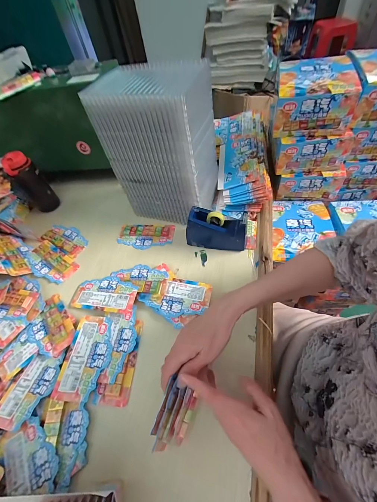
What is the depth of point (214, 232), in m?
0.510
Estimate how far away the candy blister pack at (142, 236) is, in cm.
60.4
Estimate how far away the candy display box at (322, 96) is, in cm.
54.1
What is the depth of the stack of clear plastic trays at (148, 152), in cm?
54.0
